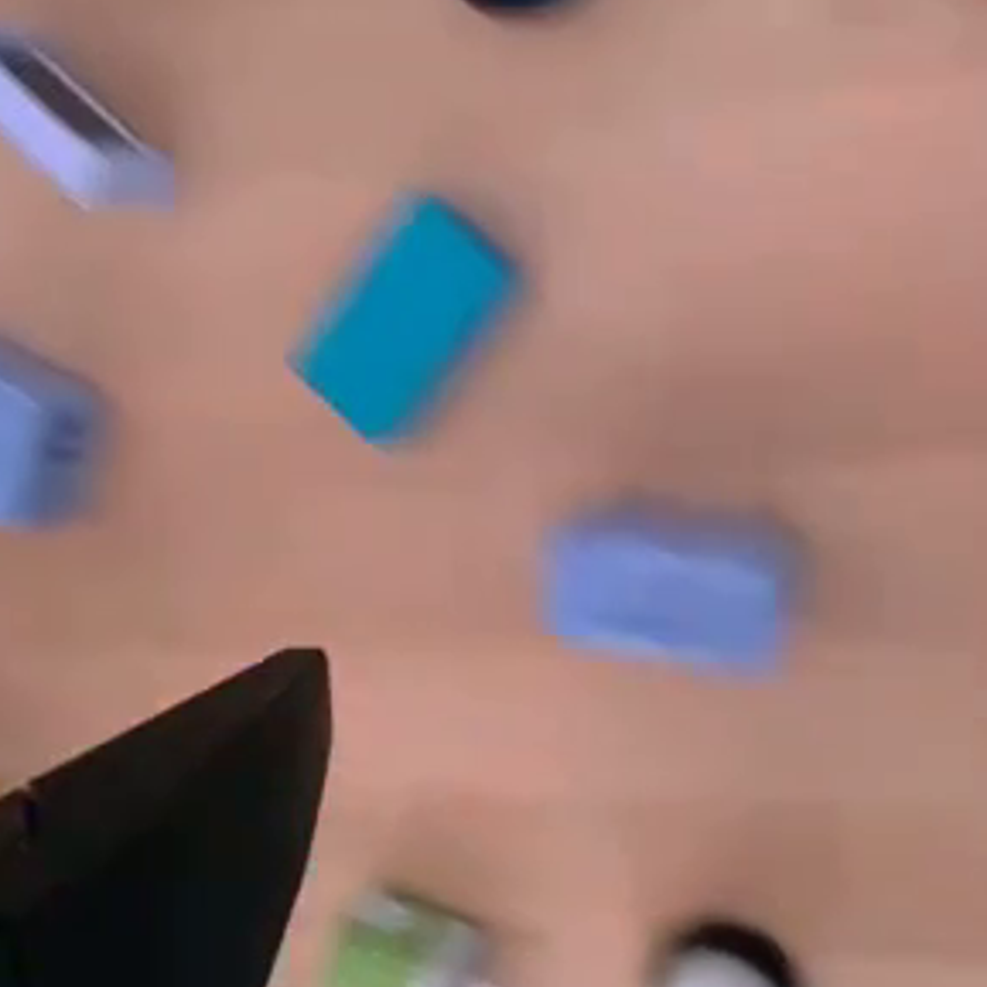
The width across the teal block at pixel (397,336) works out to four centimetres.
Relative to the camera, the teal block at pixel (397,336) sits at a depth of thirty centimetres.
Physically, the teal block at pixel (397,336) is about six centimetres in length.
